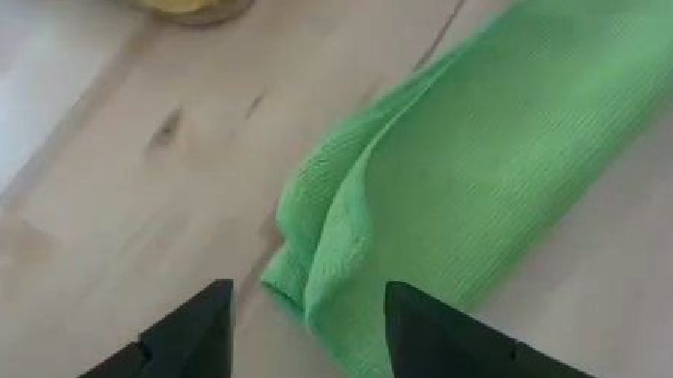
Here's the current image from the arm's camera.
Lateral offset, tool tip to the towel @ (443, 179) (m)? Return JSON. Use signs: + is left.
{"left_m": -0.057}
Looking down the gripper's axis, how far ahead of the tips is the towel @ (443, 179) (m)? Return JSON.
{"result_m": 0.081}
